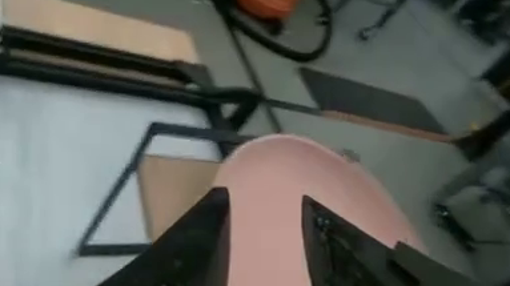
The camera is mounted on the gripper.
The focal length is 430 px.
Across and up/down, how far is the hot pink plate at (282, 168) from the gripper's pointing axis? right 4.2 centimetres, down 9.7 centimetres
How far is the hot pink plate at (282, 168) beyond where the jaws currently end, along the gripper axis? around 22.0 centimetres
